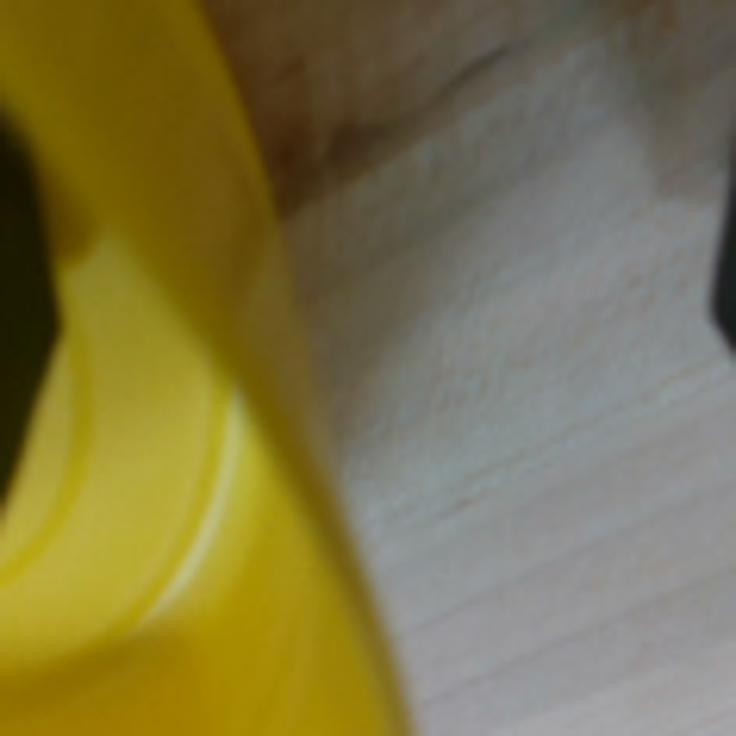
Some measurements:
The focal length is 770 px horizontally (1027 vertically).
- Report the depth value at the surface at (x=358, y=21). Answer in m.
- 0.067 m.
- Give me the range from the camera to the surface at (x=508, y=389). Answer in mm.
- 85 mm.
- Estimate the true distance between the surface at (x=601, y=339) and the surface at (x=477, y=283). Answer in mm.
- 15 mm.
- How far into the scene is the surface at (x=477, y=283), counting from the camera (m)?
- 0.079 m.
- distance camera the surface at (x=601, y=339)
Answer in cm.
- 8.3 cm.
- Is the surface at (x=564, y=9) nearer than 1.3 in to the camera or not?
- No.
